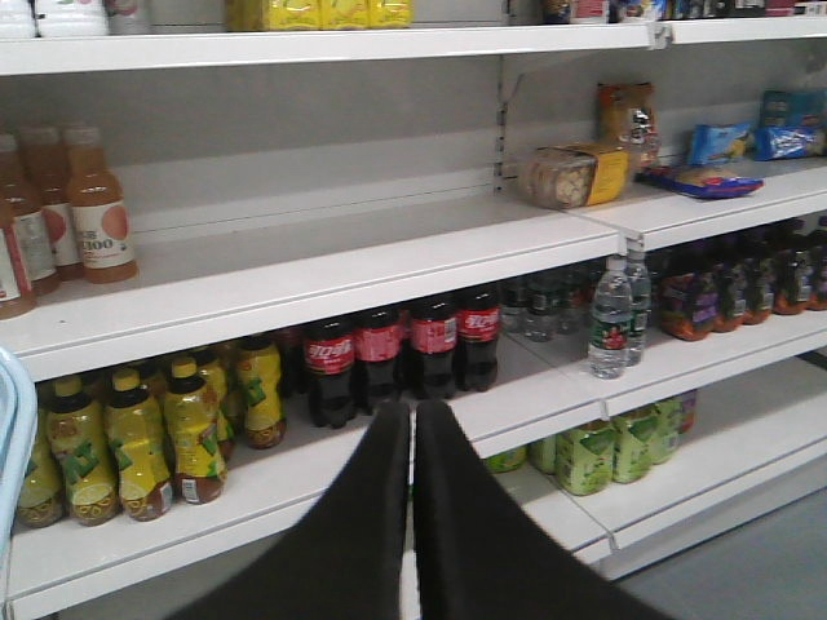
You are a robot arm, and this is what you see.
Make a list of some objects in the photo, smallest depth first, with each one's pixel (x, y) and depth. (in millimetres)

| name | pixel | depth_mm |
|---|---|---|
| orange sauce bottle | [31, 233] | 775 |
| yellow mustard bottle | [75, 434] | 791 |
| yellow mustard bottle | [135, 429] | 798 |
| orange sauce bottle | [43, 153] | 806 |
| orange sauce bottle | [100, 216] | 810 |
| yellow mustard bottle | [191, 404] | 818 |
| yellow mustard bottle | [39, 504] | 828 |
| yellow mustard bottle | [209, 367] | 867 |
| yellow mustard bottle | [259, 364] | 929 |
| dark cola bottle | [328, 345] | 968 |
| dark cola bottle | [376, 331] | 997 |
| dark cola bottle | [433, 323] | 1021 |
| dark cola bottle | [476, 366] | 1091 |
| clear water bottle | [611, 304] | 1097 |
| clear water bottle | [636, 270] | 1118 |
| clear water bottle | [539, 327] | 1300 |
| clear water bottle | [514, 292] | 1316 |
| blue snack bag | [712, 145] | 1396 |
| blue snack bag | [770, 142] | 1439 |

